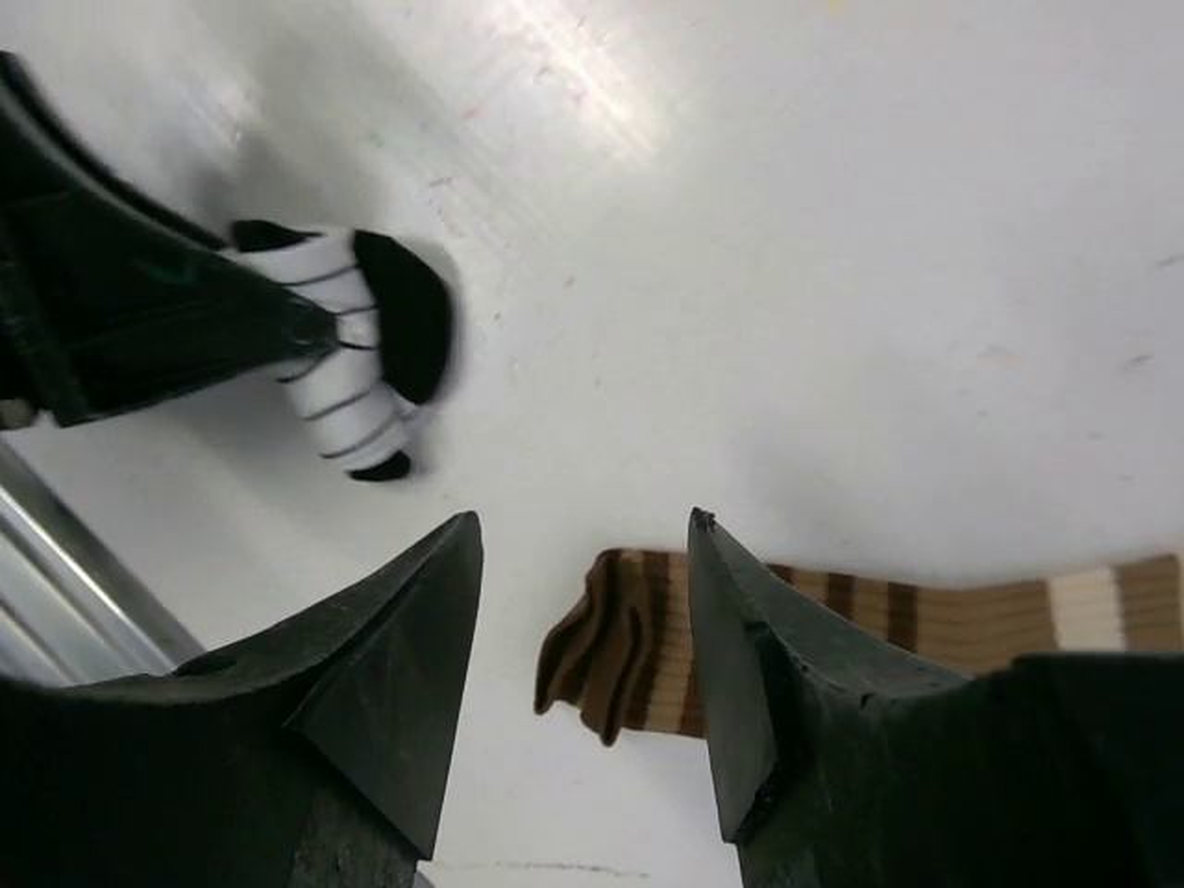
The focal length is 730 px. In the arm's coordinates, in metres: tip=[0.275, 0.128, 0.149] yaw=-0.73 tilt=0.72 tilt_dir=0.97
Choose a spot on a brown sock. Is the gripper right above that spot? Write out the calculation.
Brown sock: at (618, 657)
Going straight down, the gripper lands at: (639, 427)
Offset right in the image ≈ -0.005 m
Offset up in the image ≈ -0.086 m
Image right, in the arm's axes = (cos(yaw), sin(yaw)) = (cos(-0.73), sin(-0.73)) = (0.745, -0.667)
Image up, in the arm's axes = (-sin(yaw), cos(yaw)) = (0.667, 0.745)
Move = offset right × image right + offset up × image up = -0.005 × (0.745, -0.667) + (-0.086) × (0.667, 0.745) = (-0.061, -0.061) m
New position = tip + move = (0.275, 0.128) + (-0.061, -0.061) = (0.214, 0.067) m
Length of the move = √((-0.061)² + (-0.061)²) = 0.086 m
Lined up (within 0.02 m)? 0.086 ≥ 0.02, so no
